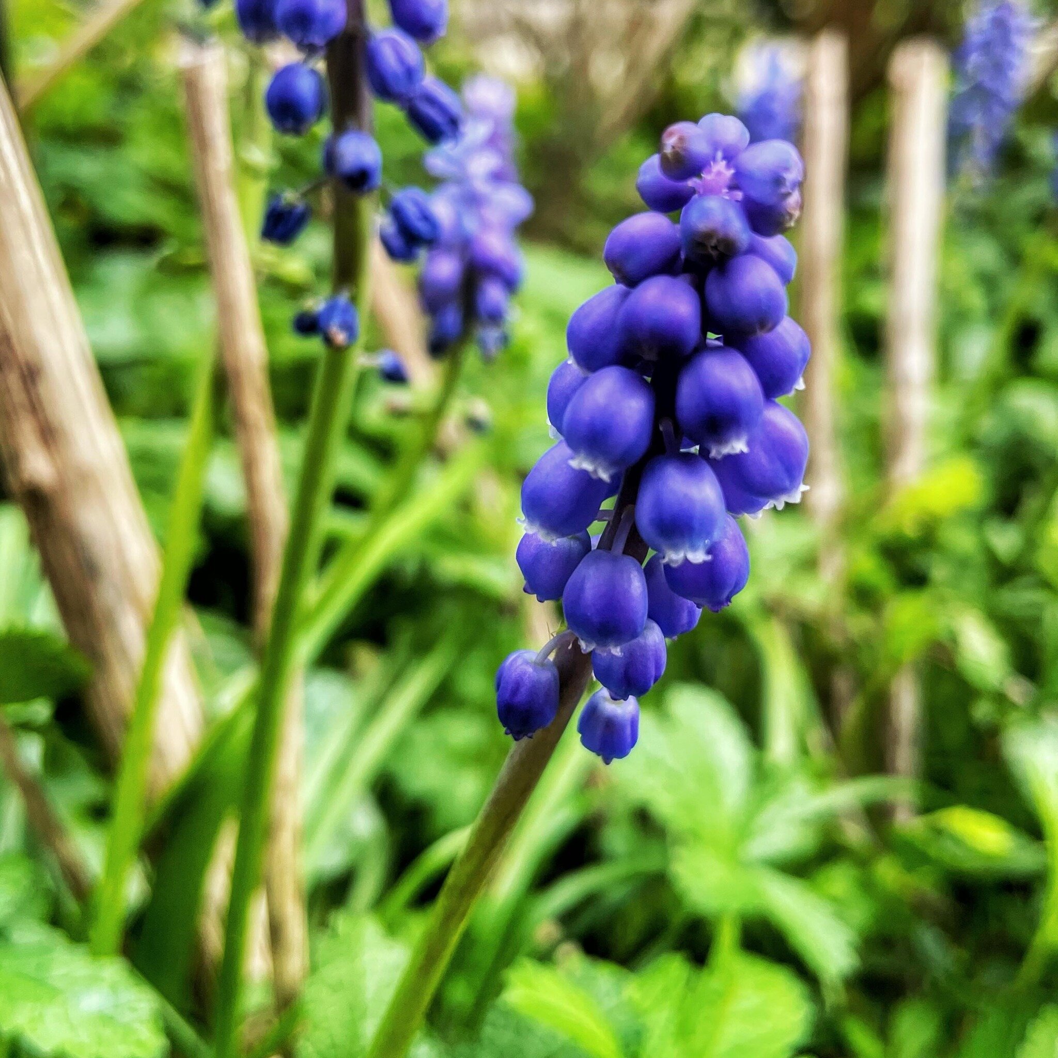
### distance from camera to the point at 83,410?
12.1 cm

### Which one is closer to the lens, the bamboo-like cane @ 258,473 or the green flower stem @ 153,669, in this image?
the green flower stem

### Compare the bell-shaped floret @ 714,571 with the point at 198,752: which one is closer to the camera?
the bell-shaped floret @ 714,571

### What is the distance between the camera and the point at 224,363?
13.2 cm

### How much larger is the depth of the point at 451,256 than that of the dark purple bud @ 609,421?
8.8 cm

